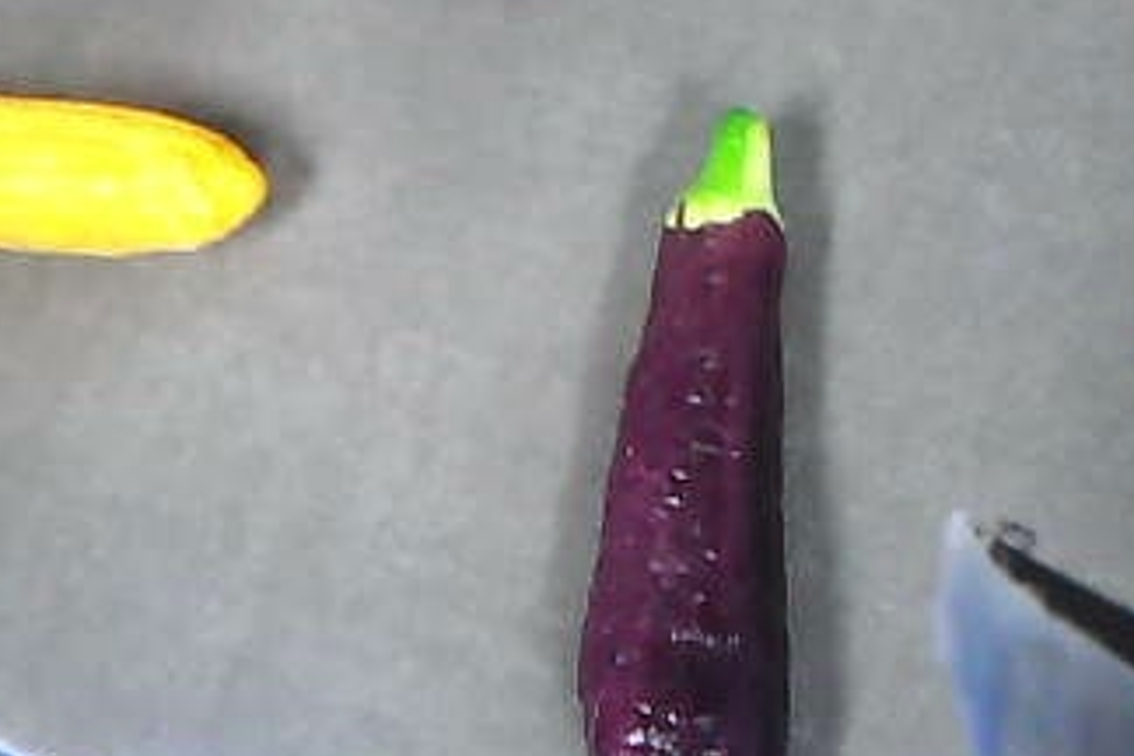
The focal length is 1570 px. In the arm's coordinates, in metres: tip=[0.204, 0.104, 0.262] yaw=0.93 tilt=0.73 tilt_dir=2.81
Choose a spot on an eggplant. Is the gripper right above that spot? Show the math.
Eggplant: at (684, 645)
Where the gripper would land: (674, 699)
Offset right in the picture ≈ 0.002 m
Offset up in the picture ≈ 0.011 m
Picture right, in the arm's axes = (cos(yaw), sin(yaw)) = (cos(0.93), sin(0.93)) = (0.598, 0.802)
Picture up, in the arm's axes = (-sin(yaw), cos(yaw)) = (-0.802, 0.598)
Move = offset right * picture right + offset up * picture up = 0.002 * (0.598, 0.802) + 0.011 * (-0.802, 0.598) = (-0.008, 0.008) m
Target = tip + move = (0.204, 0.104) + (-0.008, 0.008) = (0.196, 0.112) m
Distance to move = sqrt((-0.008)^2 + 0.008^2) = 0.011 m
Lined up (within 0.02 m)? 0.011 < 0.02, so yes
